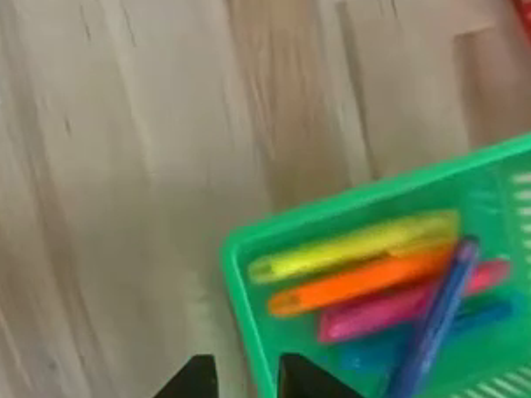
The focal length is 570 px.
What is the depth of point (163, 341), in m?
0.223
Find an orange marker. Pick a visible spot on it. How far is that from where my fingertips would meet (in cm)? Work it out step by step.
Where the fingertips would meet: pixel (255, 375), depth ≈ 10.9 cm
Orange marker: pixel (391, 270), depth ≈ 22.3 cm
Forward = object depth - fingertip depth = 22.3 - 10.9 = 11.4 cm
Right of the fingertips ≈ 6.4 cm
Down from the fingertips ≈ -2.1 cm
Total distance = √(forward² + right² + down²) = √(11.4² + 6.4² + (-2.1)²) = 13.2 cm
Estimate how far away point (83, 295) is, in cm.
21.4
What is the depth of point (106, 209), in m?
0.212
